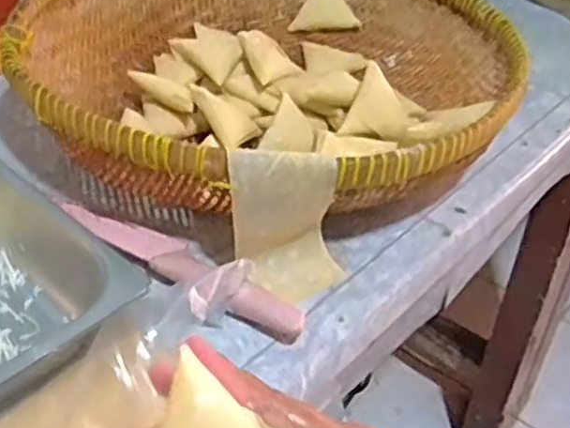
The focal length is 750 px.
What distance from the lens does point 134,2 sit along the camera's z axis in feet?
2.580

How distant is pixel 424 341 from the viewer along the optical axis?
1.386 metres

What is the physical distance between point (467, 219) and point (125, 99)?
332 millimetres

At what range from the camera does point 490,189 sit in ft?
2.173

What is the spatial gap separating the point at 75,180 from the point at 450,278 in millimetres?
324

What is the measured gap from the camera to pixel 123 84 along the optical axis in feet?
2.360

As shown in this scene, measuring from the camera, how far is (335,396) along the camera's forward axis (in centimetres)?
49.5

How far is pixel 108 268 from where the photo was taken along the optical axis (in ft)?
1.531

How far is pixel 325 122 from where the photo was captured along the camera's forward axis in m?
0.678

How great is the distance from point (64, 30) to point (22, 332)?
343 millimetres

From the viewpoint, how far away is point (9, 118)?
69.3 centimetres

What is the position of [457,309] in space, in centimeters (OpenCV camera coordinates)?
(29.9, 16.7, 136.2)

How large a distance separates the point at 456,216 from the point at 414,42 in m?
0.244

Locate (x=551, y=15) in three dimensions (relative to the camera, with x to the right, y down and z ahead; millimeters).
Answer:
(322, -243, 945)

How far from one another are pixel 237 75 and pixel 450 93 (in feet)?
0.666

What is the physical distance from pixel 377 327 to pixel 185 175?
17.3cm

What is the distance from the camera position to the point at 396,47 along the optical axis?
799 mm

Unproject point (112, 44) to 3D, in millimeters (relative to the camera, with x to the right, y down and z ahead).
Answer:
(-177, -173, 747)
